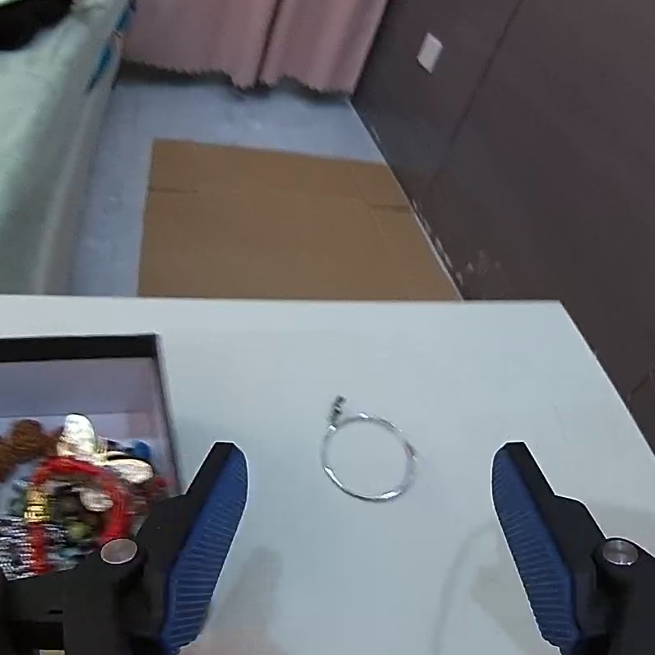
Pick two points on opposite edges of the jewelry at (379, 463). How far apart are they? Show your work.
True span ≈ 5.1 cm
Endpoints: (324, 434), (412, 480)
Apparent span = √((412 - 324)² + (480 - 434)²) = 99 px
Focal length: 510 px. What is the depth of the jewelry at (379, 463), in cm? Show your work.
Distance = focal length × true span / apparent span = 510 × 5.1 / 99 = 26.3 cm
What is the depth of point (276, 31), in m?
1.319
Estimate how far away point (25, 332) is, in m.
0.229
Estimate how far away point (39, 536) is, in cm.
13.9
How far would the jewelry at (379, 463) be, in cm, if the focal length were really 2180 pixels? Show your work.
Distance = focal length × true span / apparent span = 2180 × 5.1 / 99 = 112.3 cm
